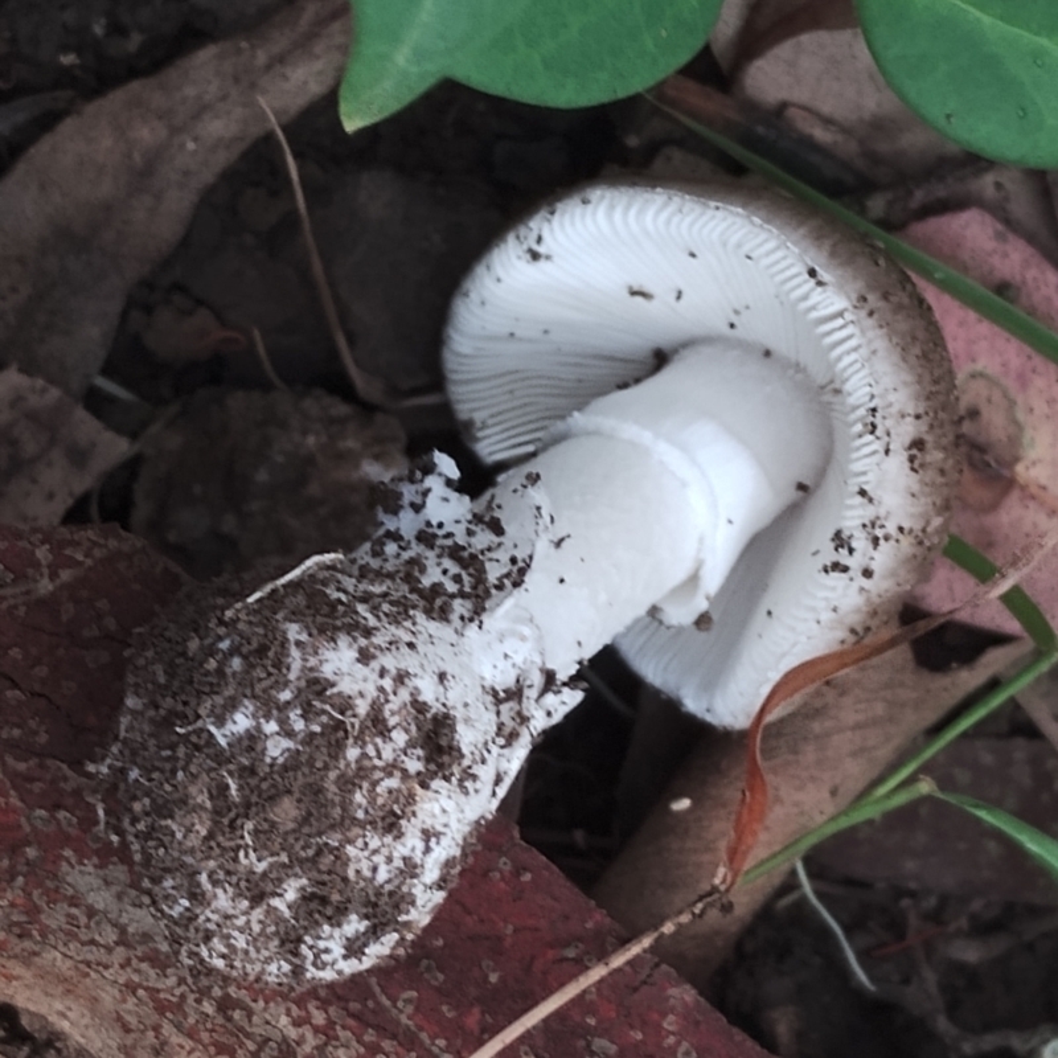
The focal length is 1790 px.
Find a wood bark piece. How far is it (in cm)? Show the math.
Position in the image: (799, 794)
Opposite edges: (620, 921), (1017, 643)
Size in the image = √((1017 - 620)² + (921 - 643)²) = 485 px
True size ≈ 5.6 cm
Depth = focal length · true size / size in the image = 1790 · 5.6 / 485 = 20.7 cm
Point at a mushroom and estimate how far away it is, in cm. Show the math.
Position in the image: (599, 534)
Opposite edges: (156, 898), (890, 263)
Size in the image = √((890 - 156)² + (898 - 263)²) = 971 px
True size ≈ 9.5 cm
Depth = focal length · true size / size in the image = 1790 · 9.5 / 971 = 17.5 cm
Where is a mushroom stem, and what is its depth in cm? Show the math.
Position in the image: (660, 495)
Opposite edges: (499, 619), (803, 373)
Size in the image = √((803 - 499)² + (619 - 373)²) = 391 px
True size ≈ 4.0 cm
Depth = focal length · true size / size in the image = 1790 · 4.0 / 391 = 18.3 cm
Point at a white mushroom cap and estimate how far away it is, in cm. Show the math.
Position in the image: (770, 303)
Opposite edges: (552, 204), (901, 601)
Size in the image = √((901 - 552)² + (601 - 204)²) = 529 px
True size ≈ 5.4 cm
Depth = focal length · true size / size in the image = 1790 · 5.4 / 529 = 18.3 cm
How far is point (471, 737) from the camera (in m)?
0.167
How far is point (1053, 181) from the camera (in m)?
0.209
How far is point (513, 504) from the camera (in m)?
0.180
